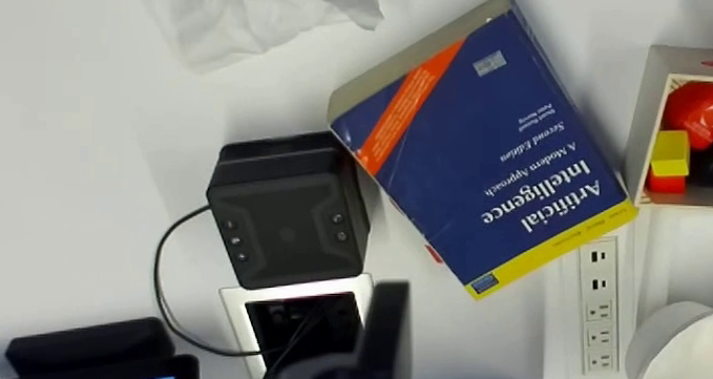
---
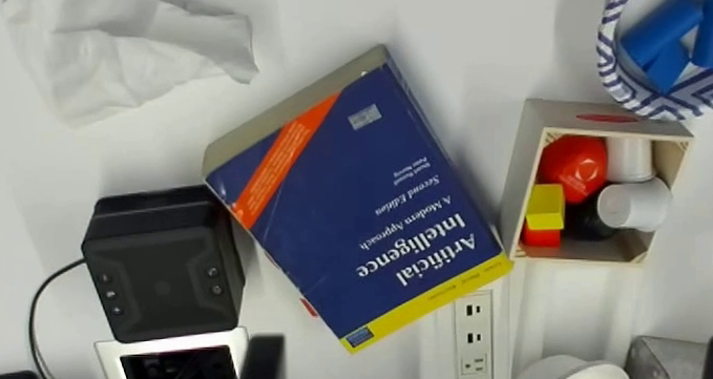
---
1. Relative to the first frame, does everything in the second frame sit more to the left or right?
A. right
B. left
B. left
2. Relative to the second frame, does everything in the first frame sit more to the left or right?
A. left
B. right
B. right
